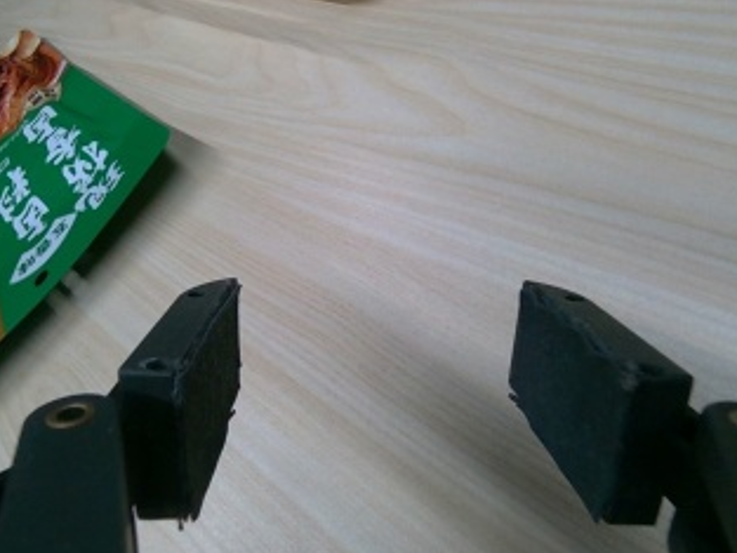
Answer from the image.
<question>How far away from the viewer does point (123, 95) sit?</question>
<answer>Around 0.263 m</answer>
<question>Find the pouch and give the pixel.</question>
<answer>(5, 196)</answer>
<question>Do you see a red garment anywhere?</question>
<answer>No</answer>
